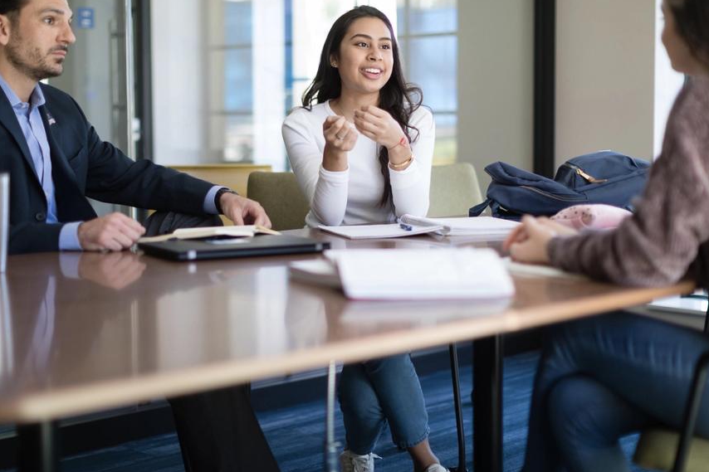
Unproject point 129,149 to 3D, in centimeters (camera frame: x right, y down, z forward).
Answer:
(-98, -37, 395)

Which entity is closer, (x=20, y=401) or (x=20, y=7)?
(x=20, y=401)

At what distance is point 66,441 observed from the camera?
276cm

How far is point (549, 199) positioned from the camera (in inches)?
90.4

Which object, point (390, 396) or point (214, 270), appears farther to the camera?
point (390, 396)

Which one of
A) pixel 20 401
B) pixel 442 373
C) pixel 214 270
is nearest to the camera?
pixel 20 401

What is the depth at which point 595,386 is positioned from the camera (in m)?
1.43

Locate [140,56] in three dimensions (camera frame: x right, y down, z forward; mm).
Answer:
(-980, -822, 4172)

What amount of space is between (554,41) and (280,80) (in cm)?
139

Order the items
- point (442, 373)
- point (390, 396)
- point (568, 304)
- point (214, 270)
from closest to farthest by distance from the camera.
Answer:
1. point (568, 304)
2. point (214, 270)
3. point (390, 396)
4. point (442, 373)

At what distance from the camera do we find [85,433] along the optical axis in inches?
110

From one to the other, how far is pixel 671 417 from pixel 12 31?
1.90 m

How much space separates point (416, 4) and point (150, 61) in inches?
51.8

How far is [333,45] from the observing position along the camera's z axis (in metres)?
2.75

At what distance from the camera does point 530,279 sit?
134 cm

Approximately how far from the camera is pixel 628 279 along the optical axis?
1.29 metres

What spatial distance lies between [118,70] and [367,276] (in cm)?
299

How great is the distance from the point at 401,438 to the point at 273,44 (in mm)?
2986

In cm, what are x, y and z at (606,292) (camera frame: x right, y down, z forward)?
(34, 8, 124)

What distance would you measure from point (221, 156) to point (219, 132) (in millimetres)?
127

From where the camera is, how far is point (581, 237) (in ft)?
4.48

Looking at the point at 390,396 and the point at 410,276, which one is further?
the point at 390,396

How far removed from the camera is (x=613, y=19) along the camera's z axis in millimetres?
4278
